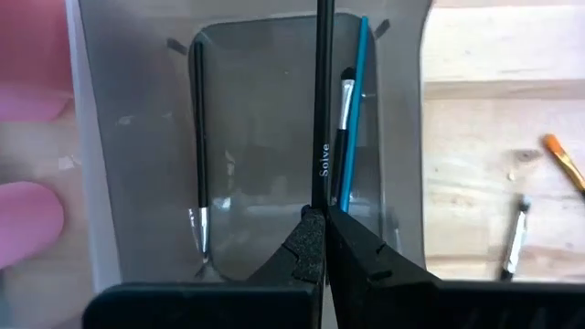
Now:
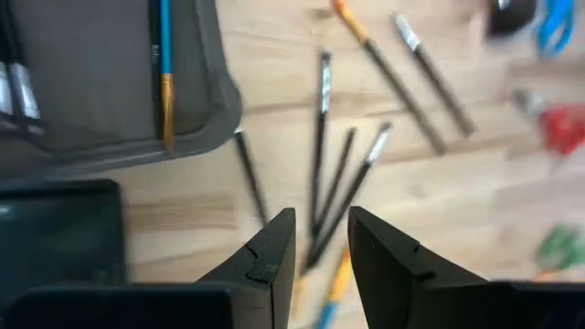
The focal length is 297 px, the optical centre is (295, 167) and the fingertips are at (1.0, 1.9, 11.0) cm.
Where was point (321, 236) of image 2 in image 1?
out of view
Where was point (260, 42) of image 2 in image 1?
[444, 188]
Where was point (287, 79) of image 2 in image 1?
[472, 228]
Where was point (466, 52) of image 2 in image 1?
out of view
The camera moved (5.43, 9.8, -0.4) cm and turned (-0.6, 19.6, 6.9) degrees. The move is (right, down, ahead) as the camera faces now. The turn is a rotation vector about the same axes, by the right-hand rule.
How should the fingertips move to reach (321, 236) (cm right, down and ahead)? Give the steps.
Same point in image 1: out of view, so can't triangulate
Depth ≈ 25.3 cm
Right of the camera = (x - centre x) × depth / focal length = (321 - 295) × 25.3 / 297 = 2.2 cm
Down from the camera = (y - centre y) × depth / focal length = (236 - 167) × 25.3 / 297 = 5.9 cm
Offset = (right, down, depth) - fingertips = (2.2, 5.9, 25.3) - (1.0, 1.9, 11.0) = (1.2, 4.0, 14.3) cm
Would closing now pinch that exact spot? no
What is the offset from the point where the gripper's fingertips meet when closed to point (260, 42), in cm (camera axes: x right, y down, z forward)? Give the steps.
Same point in image 1: (444, 188)
Lens distortion: small
Corrected for the turn = (444, 188) rotated by (0.6, -19.6, -6.9) degrees = (333, 172)
Shift in y = 172 - 42 = 130 px
Pixels from centre = 172 - 167 = 5 px
Depth = (focal length × move down - pixels from centre × move ahead) / shift = (297 × 9.8 - 5 × (-0.4)) / 130 = (2910.6 - (-2)) / 130 = 2912.6 / 130 = 22.4 cm
Right of the camera = (x - centre x) × depth / focal length = (260 - 295) × 22.4 / 297 = -2.6 cm
Down from the camera = (y - centre y) × depth / focal length = (42 - 167) × 22.4 / 297 = -9.4 cm
Offset = (right, down, depth) - fingertips = (-2.6, -9.4, 22.4) - (1.0, 1.9, 11.0) = (-3.6, -11.3, 11.4) cm
Would closing now pinch that exact spot? no
